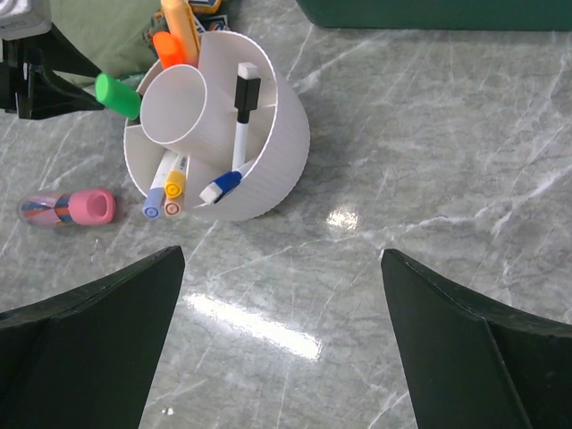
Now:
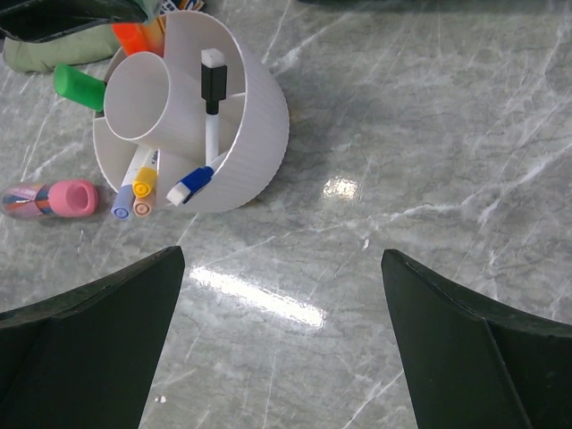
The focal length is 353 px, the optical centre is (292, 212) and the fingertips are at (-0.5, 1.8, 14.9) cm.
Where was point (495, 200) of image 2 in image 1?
[507, 213]
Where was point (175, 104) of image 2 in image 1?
[209, 111]
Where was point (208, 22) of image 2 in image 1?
[241, 42]
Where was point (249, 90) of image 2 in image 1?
[279, 102]
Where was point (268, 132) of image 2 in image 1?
[293, 143]
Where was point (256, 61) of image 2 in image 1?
[282, 78]
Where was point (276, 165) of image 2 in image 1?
[297, 176]
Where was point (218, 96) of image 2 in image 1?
[250, 106]
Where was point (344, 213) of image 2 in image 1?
[360, 224]
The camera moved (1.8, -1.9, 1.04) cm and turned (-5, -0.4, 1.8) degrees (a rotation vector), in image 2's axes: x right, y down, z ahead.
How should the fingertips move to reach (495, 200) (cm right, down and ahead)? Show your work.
Same point in image 1: (507, 213)
Lens distortion: small
With the camera's turn undone = (507, 213) rotated by (5, 0.4, -1.8) degrees = (511, 175)
Disparity in y = 175 − 200 = -25 px
Pixels from centre = 175 − 212 = -37 px
Depth = (focal length × move down − pixels from centre × move ahead) / disparity = (353 × (-1.9) − (-37) × 1.04) / (-25) = (-670.7 − (-38.48)) / (-25) = -632.22 / (-25) = 25.3 cm
Right of the camera ≈ 14.7 cm
Down from the camera ≈ -0.9 cm
Offset = (right, down, depth) − fingertips = (14.7, -0.9, 25.3) − (-0.5, 1.8, 14.9) = (15.2, -2.7, 10.4) cm
Would the fingertips close on that exact spot? no
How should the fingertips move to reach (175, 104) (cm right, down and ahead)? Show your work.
Same point in image 1: (209, 111)
Lens distortion: small
With the camera's turn undone = (209, 111) rotated by (5, 0.4, -1.8) degrees = (206, 80)
Disparity in x = 206 − 175 = 31 px
Pixels from centre = 206 − 292 = -86 px
Depth = (focal length × move right − pixels from centre × move ahead) / disparity = (353 × 1.8 − (-86) × 1.04) / 31 = (635.4 − (-89.44)) / 31 = 724.84 / 31 = 23.4 cm
Right of the camera = (x − centre x) × depth / focal length = (175 − 292) × 23.4 / 353 = -7.8 cm
Down from the camera = (y − centre y) × depth / focal length = (104 − 212) × 23.4 / 353 = -7.2 cm
Offset = (right, down, depth) − fingertips = (-7.8, -7.2, 23.4) − (-0.5, 1.8, 14.9) = (-7.3, -9.0, 8.5) cm
Would the fingertips close on that exact spot? no
